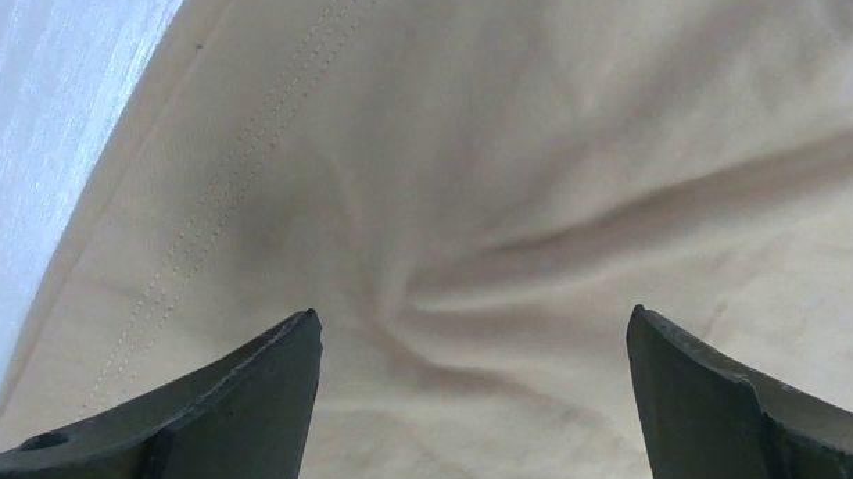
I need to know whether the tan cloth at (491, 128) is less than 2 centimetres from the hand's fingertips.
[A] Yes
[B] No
B
